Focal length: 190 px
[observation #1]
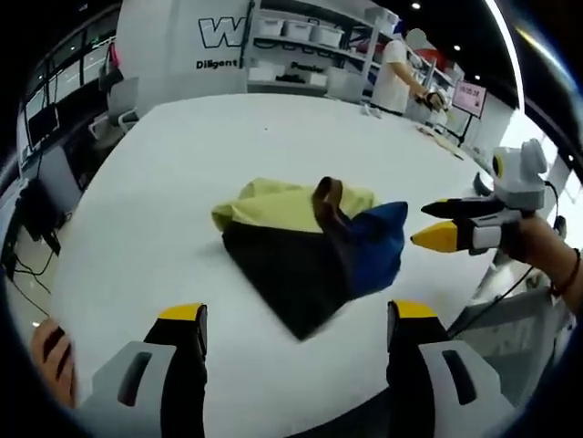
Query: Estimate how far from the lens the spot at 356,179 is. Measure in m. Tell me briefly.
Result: Close to 0.38 m.
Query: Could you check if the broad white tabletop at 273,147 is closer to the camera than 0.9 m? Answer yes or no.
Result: Yes
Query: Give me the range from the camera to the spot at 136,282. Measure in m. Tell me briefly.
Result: About 0.16 m.
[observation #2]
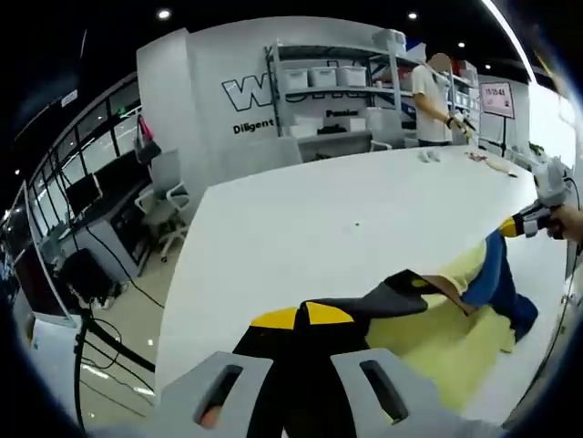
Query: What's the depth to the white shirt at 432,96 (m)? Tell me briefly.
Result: It's 0.99 m away.
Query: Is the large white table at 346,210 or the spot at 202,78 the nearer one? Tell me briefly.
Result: That's the large white table at 346,210.
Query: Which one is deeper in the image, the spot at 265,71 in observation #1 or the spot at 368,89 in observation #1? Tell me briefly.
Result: The spot at 368,89 in observation #1 is further away.
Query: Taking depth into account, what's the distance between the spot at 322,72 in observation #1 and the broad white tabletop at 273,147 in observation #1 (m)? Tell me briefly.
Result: The distance is about 2.85 m.
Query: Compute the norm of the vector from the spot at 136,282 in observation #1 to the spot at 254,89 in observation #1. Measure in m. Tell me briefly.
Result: roughly 2.55 m
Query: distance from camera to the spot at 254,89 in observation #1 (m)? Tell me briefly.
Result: I'd estimate 2.01 m.
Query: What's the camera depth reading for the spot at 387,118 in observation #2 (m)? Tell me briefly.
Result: About 1.89 m.
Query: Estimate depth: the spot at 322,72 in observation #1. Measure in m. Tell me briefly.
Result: It's roughly 2.32 m from the lens.
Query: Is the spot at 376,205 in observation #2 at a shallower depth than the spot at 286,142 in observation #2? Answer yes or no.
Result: Yes
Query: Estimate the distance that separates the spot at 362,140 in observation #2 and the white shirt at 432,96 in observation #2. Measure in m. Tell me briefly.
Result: Around 1.53 m.
